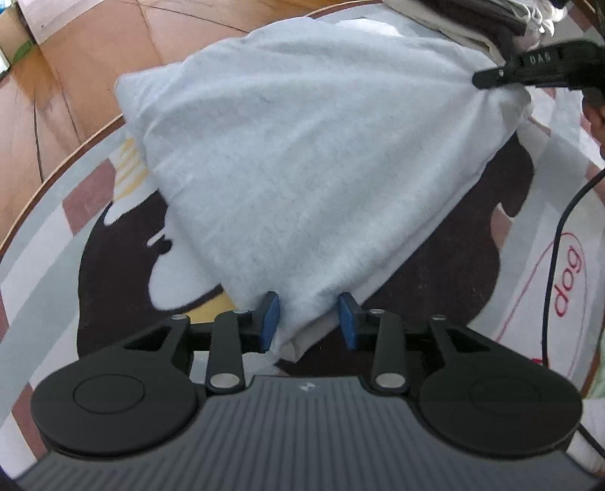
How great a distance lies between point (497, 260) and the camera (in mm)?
189

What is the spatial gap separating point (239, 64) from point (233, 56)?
12 millimetres

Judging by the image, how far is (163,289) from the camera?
0.571 feet

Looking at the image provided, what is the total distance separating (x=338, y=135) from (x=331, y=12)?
33.8 cm

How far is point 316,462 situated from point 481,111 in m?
0.28

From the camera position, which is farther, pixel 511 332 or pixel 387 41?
pixel 387 41

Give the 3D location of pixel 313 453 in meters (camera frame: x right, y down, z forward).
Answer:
(0.001, 0.037, 0.038)

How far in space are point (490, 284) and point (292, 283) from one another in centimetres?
15.4

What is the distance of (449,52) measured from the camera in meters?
0.22

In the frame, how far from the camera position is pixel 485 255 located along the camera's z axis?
0.623 ft

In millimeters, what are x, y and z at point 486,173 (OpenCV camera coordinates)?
(167, -58, 216)

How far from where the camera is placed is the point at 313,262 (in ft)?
0.51

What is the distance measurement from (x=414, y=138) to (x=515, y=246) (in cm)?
13.0

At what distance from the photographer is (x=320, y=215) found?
0.523 feet

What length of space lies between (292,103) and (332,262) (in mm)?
108

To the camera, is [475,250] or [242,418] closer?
[242,418]

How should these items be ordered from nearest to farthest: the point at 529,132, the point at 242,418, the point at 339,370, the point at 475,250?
the point at 242,418, the point at 339,370, the point at 475,250, the point at 529,132

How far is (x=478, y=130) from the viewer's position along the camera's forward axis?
7.91 inches

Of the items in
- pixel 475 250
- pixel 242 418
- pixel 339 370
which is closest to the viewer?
pixel 242 418

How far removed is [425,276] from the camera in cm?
18.2

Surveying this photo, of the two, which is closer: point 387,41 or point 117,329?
point 117,329

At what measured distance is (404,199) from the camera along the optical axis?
173mm

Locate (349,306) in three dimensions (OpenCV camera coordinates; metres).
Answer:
(0.019, 0.030, 0.118)
